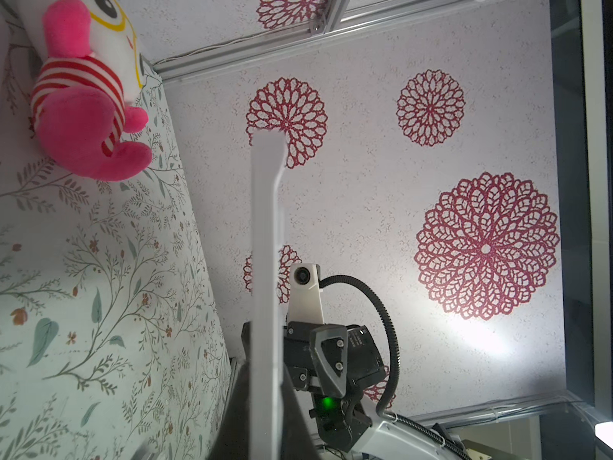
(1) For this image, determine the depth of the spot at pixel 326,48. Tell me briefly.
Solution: That's 62.5 cm.
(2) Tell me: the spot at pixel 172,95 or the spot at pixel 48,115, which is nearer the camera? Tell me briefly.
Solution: It's the spot at pixel 48,115.
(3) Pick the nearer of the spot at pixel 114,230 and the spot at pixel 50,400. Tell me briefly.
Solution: Closer: the spot at pixel 50,400
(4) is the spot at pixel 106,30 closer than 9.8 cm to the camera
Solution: No.
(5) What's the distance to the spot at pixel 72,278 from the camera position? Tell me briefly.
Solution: Around 19.2 cm.
